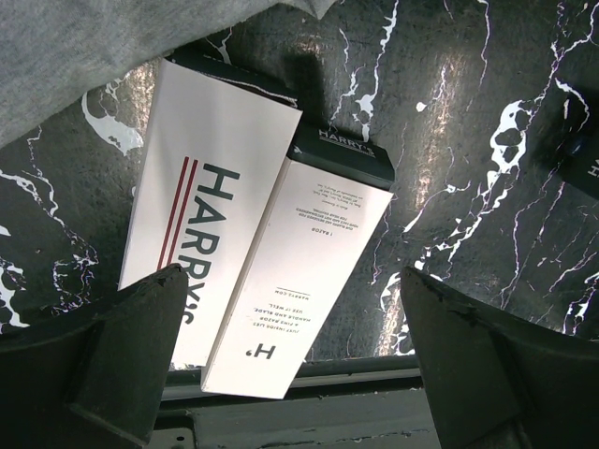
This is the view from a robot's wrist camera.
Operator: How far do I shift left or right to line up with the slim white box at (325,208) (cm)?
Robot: Right: 1.3cm
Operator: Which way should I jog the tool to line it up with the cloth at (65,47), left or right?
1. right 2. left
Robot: 2
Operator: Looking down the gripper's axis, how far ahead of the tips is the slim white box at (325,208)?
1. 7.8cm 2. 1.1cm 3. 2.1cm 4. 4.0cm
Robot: 4
